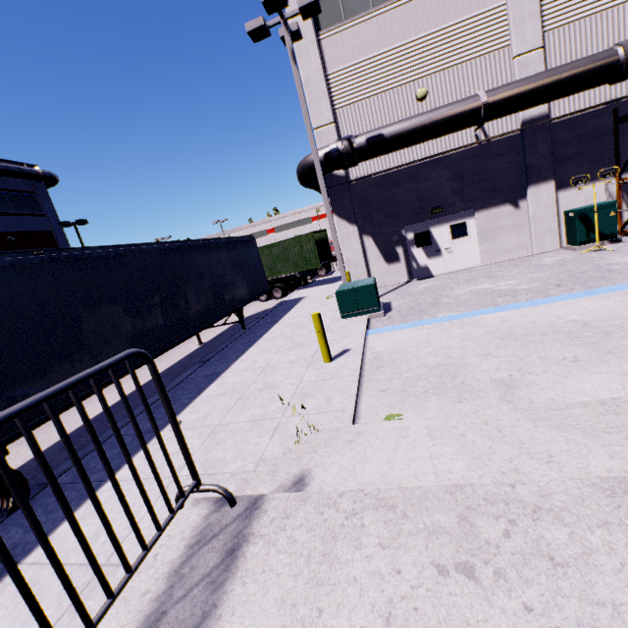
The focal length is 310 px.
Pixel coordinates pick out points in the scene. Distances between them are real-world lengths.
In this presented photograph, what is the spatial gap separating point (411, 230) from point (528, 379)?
10857mm

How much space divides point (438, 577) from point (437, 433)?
6.78ft

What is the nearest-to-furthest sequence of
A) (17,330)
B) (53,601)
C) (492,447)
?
(492,447), (53,601), (17,330)

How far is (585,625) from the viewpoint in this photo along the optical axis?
93cm

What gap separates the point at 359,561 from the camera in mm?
1274

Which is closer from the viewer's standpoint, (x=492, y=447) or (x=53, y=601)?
(x=492, y=447)

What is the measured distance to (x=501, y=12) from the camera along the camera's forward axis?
38.5 feet

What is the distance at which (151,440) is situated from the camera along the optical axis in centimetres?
577

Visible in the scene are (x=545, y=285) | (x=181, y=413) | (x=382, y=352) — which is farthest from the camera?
(x=545, y=285)

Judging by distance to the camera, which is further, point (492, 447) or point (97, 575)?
point (492, 447)

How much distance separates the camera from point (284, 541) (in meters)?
1.45

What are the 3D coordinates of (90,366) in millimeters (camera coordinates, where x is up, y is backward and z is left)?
(-1040, -6223, 4424)

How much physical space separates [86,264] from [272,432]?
527 cm

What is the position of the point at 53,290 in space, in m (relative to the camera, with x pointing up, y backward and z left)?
(0.43, -5.82, 4.83)

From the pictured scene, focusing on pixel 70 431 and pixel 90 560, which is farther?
pixel 70 431

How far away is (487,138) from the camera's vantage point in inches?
498

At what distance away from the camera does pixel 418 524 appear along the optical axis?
53.7 inches

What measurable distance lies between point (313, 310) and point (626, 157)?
1350 cm

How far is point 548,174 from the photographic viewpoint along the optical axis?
1259 centimetres

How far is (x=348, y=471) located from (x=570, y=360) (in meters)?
4.79

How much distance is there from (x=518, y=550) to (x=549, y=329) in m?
6.44

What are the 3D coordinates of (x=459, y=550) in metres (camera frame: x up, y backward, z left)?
(-0.92, -1.22, -0.56)

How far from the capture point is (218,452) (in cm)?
482
